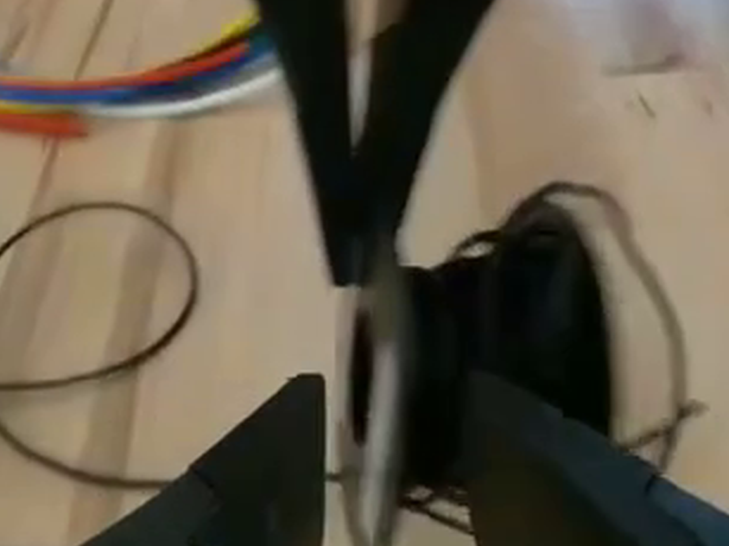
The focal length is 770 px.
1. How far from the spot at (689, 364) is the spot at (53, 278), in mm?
206mm
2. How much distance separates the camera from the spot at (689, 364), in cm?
22.8cm
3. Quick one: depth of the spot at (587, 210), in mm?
268mm
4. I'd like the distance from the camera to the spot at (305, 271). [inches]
10.1in
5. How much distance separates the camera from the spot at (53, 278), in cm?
26.0cm
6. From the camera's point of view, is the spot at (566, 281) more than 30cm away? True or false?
false
